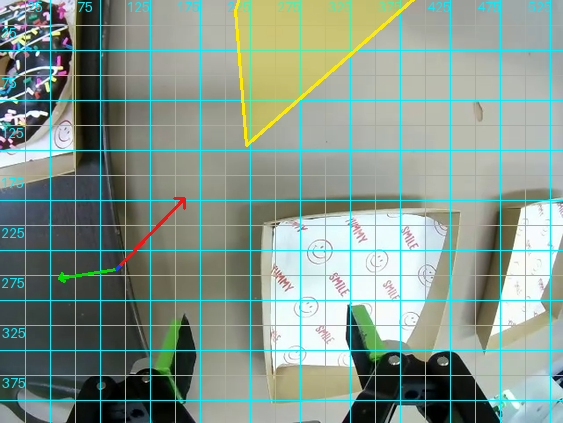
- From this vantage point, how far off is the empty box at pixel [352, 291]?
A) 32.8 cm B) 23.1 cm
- B) 23.1 cm
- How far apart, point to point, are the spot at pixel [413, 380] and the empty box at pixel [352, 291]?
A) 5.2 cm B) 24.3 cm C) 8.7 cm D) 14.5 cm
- D) 14.5 cm
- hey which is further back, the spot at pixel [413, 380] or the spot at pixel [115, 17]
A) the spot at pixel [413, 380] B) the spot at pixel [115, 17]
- B) the spot at pixel [115, 17]
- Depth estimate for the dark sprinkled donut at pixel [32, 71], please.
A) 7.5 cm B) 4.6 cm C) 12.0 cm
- C) 12.0 cm
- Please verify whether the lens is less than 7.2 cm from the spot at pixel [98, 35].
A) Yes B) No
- B) No
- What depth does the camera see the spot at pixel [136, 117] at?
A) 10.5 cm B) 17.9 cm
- B) 17.9 cm
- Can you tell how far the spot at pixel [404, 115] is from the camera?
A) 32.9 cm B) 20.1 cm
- B) 20.1 cm
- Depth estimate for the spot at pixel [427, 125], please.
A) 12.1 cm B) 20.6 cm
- B) 20.6 cm
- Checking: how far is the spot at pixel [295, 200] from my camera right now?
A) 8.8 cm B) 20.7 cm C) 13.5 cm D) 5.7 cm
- B) 20.7 cm
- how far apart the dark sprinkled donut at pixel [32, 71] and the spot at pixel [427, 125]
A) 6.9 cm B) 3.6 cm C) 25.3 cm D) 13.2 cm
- C) 25.3 cm
